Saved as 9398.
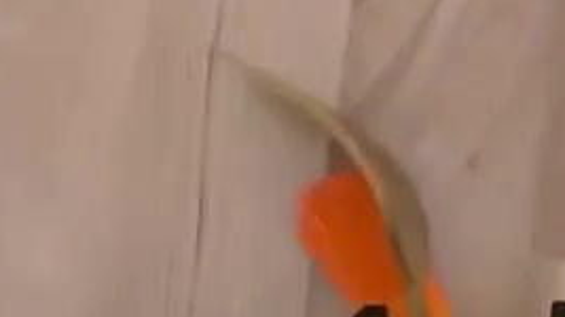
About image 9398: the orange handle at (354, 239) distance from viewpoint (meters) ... 0.144
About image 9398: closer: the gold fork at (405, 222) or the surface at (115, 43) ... gold fork at (405, 222)
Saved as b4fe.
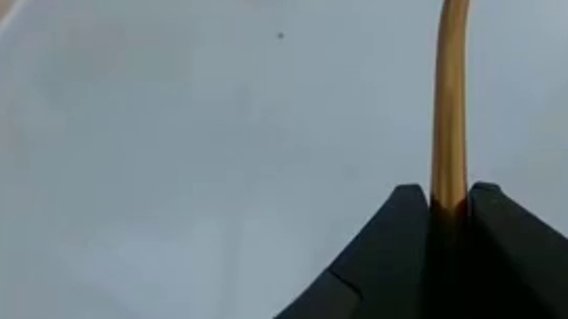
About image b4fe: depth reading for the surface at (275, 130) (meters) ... 0.189
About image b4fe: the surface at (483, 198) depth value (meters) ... 0.099
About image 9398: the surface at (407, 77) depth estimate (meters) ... 0.151
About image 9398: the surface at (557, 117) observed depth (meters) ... 0.143
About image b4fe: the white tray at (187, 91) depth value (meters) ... 0.182
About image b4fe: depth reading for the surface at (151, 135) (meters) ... 0.182
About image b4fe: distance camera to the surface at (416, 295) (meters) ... 0.071
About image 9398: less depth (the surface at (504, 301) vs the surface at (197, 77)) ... surface at (504, 301)
